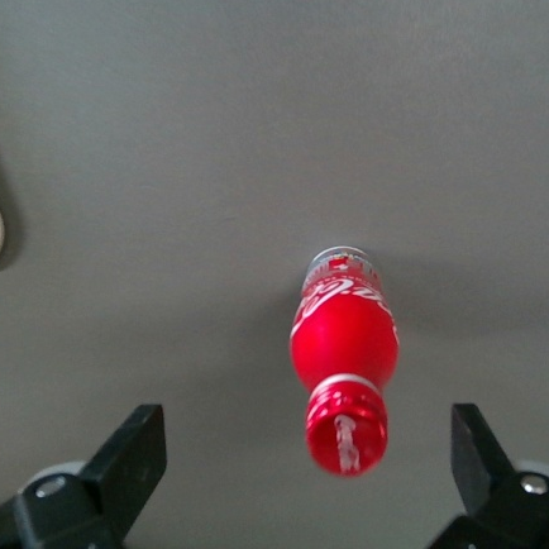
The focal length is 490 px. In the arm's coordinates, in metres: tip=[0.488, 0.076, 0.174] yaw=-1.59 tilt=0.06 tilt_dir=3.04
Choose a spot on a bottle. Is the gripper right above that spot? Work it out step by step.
Bottle: at (347, 344)
Spot straight below the gripper: (303, 404)
Gap right in the image ≈ 0.015 m
Gap up in the image ≈ 0.009 m
Image right, in the arm's axes = (cos(yaw), sin(yaw)) = (cos(-1.59), sin(-1.59)) = (-0.019, -1.000)
Image up, in the arm's axes = (-sin(yaw), cos(yaw)) = (1.000, -0.019)
Move = gap right × image right + gap up × image up = 0.015 × (-0.019, -1.000) + 0.009 × (1.000, -0.019) = (0.009, -0.015) m
Target = tip + move = (0.488, 0.076) + (0.009, -0.015) = (0.497, 0.061) m
Distance to move = √(0.009² + (-0.015)²) = 0.017 m
Lined up (within 0.02 m)? 0.017 < 0.02, so yes
